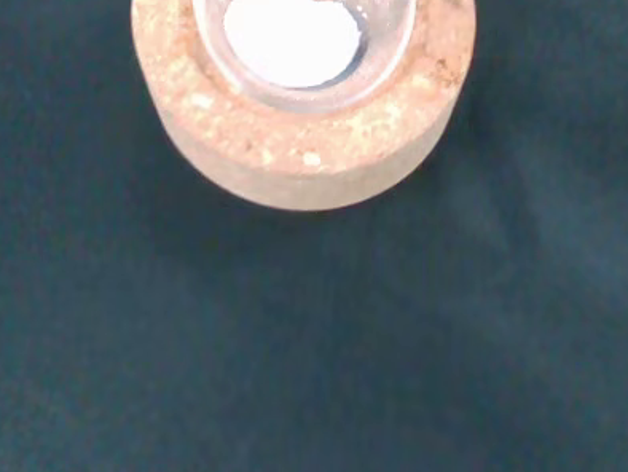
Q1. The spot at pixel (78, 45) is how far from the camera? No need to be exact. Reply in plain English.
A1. Depth: 251 mm.

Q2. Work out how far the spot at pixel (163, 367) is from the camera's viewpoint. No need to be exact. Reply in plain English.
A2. About 230 mm.

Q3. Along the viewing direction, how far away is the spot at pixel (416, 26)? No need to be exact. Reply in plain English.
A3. Maybe 224 mm.

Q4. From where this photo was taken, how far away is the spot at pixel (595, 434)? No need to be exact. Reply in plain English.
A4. Maybe 229 mm.

